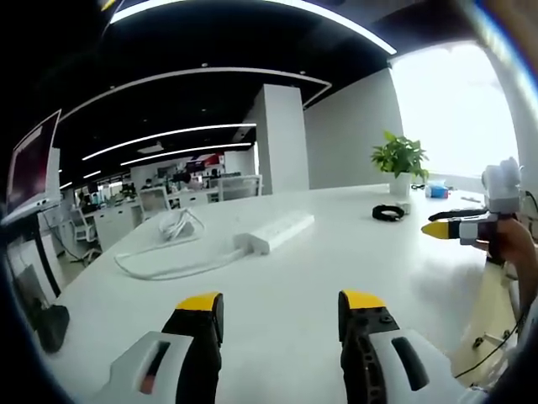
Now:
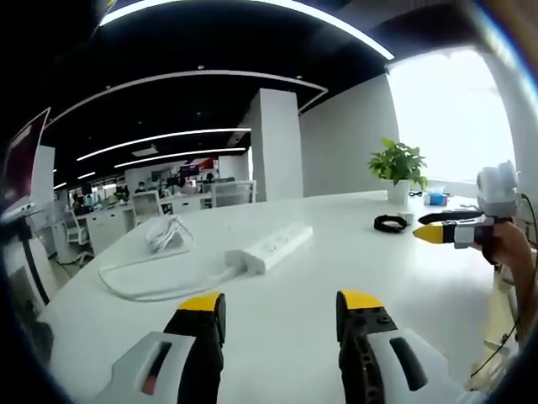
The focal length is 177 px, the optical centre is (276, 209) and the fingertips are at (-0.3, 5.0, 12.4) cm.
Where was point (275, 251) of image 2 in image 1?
[279, 234]
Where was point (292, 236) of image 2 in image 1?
[295, 222]
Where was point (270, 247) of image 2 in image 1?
[274, 231]
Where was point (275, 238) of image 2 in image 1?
[279, 224]
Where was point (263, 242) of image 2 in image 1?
[268, 227]
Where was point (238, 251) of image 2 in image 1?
[245, 234]
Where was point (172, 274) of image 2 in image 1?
[185, 257]
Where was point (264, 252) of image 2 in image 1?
[269, 235]
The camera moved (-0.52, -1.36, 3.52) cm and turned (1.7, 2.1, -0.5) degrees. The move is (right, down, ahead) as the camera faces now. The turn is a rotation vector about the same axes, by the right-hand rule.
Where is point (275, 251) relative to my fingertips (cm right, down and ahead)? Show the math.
Same point in image 1: (279, 234)
Lens distortion: small
Corrected for the turn = (279, 234) rotated by (-1.7, -2.1, 0.5) degrees = (272, 239)
Parallax in y = 239 - 251 = -12 px
Pixels from centre = 239 - 209 = 30 px
Depth = (focal length · move down - pixels from centre · move ahead) / parallax = (177 · (-1.36) - 30 · 3.52) / (-12) = (-240.72 - 105.6) / (-12) = -346.32 / (-12) = 28.9 cm
Right of the camera = (x - centre x) · depth / focal length = (275 - 276) · 28.9 / 177 = -0.2 cm
Down from the camera = (y - centre y) · depth / focal length = (251 - 209) · 28.9 / 177 = 6.9 cm
Offset = (right, down, depth) - fingertips = (-0.2, 6.9, 28.9) - (-0.3, 5.0, 12.4) = (0.1, 1.9, 16.5) cm
Between the fingers? no
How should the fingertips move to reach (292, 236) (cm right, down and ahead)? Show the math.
Same point in image 1: (295, 222)
Lens distortion: small
Corrected for the turn = (295, 222) rotated by (-1.7, -2.1, 0.5) degrees = (288, 227)
Parallax in y = 227 - 236 = -9 px, too small to triangulate
Depth ≈ 34.9 cm
Right of the camera ≈ 3.4 cm
Down from the camera ≈ 5.4 cm
Offset = (right, down, depth) - fingertips = (3.4, 5.4, 34.9) - (-0.3, 5.0, 12.4) = (3.7, 0.4, 22.5) cm
Between the fingers? no
